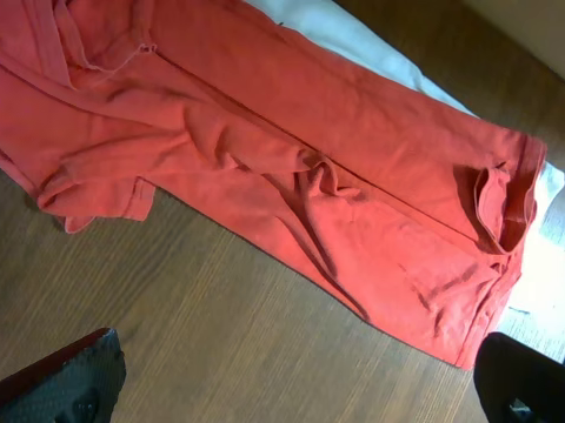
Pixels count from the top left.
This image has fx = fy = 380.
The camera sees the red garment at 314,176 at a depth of 31 centimeters.
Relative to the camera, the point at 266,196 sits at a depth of 31 centimeters.
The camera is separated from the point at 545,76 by 36 centimeters.
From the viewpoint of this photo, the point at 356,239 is 32 centimeters away.
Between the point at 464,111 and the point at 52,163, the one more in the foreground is the point at 52,163.
